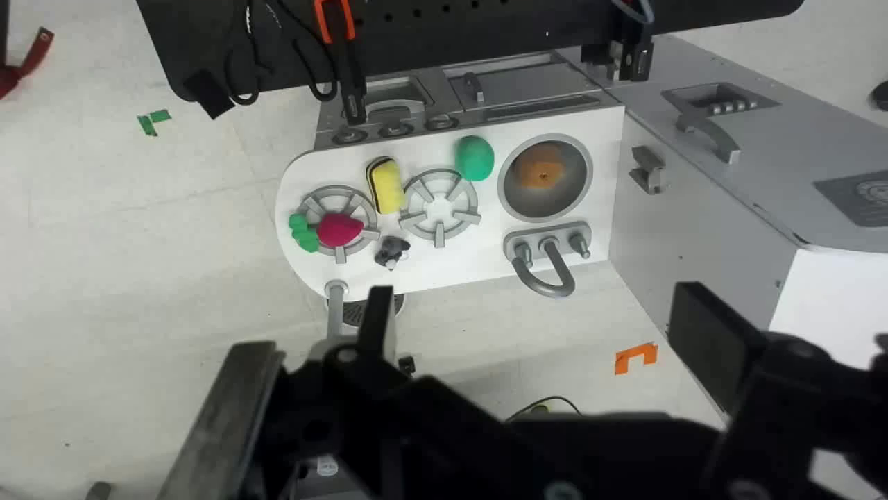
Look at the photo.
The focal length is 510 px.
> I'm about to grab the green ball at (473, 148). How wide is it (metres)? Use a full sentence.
The breadth of the green ball at (473, 148) is about 0.060 metres.
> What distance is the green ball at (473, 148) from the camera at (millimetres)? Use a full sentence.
The green ball at (473, 148) sits 786 millimetres from the camera.
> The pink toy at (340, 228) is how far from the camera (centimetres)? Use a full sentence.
In camera coordinates, the pink toy at (340, 228) has a depth of 81.8 centimetres.
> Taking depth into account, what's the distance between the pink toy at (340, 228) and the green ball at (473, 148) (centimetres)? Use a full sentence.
Taking depth into account, the pink toy at (340, 228) and the green ball at (473, 148) are 24.6 centimetres apart.
